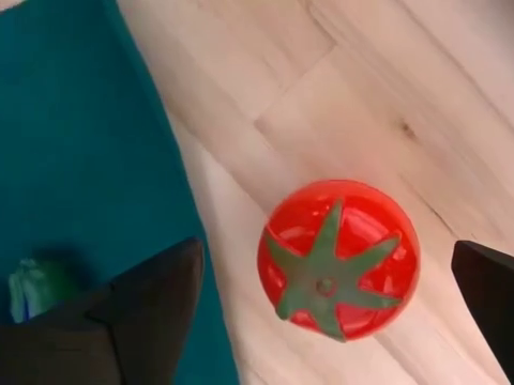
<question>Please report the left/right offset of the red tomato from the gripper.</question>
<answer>right by 0.4cm</answer>
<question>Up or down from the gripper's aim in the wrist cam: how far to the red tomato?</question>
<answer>up by 0.5cm</answer>
